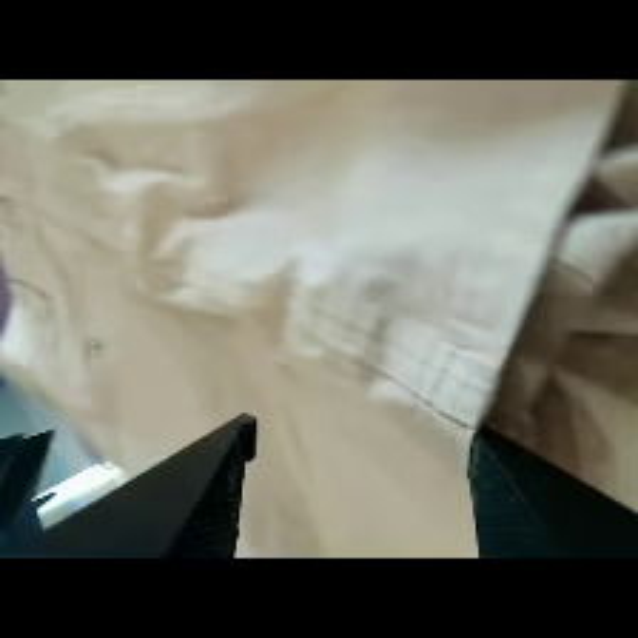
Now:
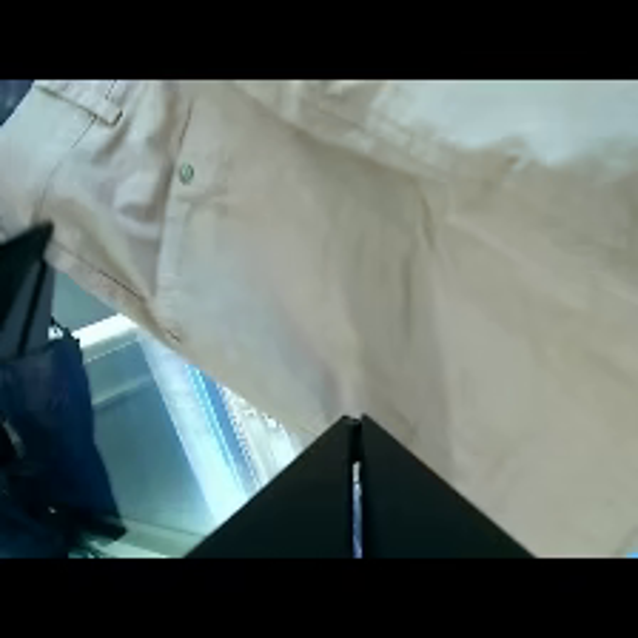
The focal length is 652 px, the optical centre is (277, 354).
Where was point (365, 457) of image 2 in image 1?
on the gripper
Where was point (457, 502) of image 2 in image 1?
on the gripper
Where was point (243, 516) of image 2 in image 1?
on the gripper
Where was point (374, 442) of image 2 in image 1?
on the gripper
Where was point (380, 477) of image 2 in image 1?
on the gripper
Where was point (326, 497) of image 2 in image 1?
on the gripper
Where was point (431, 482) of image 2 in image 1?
on the gripper
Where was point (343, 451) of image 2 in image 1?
on the gripper
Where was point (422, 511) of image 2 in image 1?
on the gripper
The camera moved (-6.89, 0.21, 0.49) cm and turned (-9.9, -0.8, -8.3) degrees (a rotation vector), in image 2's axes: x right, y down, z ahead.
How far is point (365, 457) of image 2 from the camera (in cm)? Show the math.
In image 1: it moves with the camera, so can't triangulate
Estimated depth ~ 14.0 cm
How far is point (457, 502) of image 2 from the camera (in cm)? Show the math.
In image 1: it moves with the camera, so can't triangulate
Estimated depth ~ 11.7 cm
